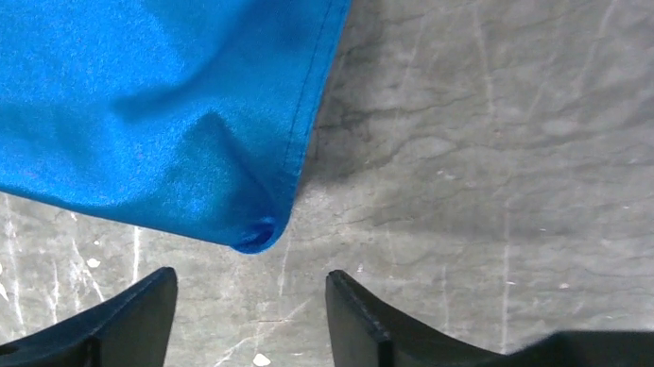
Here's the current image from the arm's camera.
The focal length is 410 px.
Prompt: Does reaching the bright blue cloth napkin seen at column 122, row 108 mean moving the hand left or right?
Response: left

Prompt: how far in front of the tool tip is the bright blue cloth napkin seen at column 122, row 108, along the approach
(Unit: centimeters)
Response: 5.4

